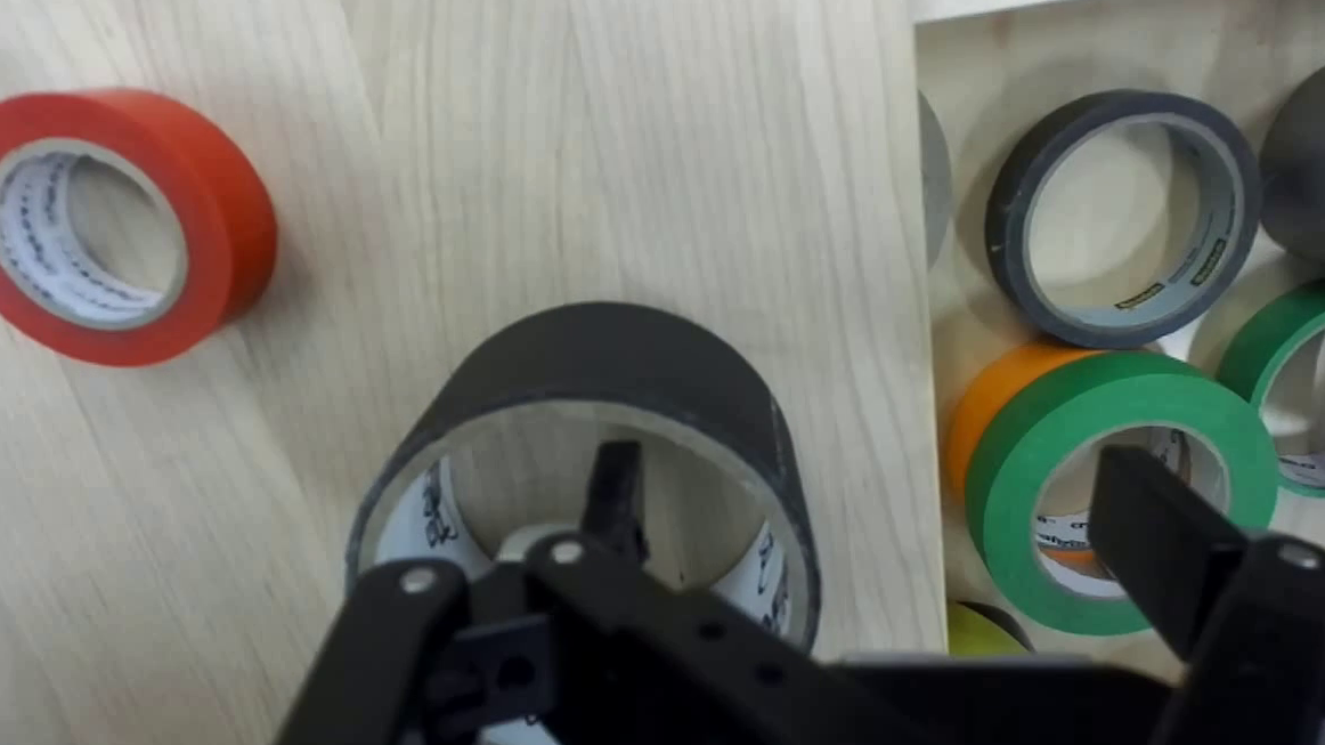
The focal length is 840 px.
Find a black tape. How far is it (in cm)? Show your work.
Pixel: (1172, 299)
Edges: (985, 219), (1257, 219)
Span in pixels = 1257 − 985 = 272 px
Physical span ≈ 9.8 cm
Distance = focal length × physical span / span in pixels = 840 × 9.8 / 272 = 30.3 cm
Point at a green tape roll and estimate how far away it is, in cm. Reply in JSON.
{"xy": [1116, 390], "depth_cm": 30.7}
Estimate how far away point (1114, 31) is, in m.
0.306
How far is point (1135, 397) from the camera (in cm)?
30.8
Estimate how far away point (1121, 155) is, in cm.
32.3
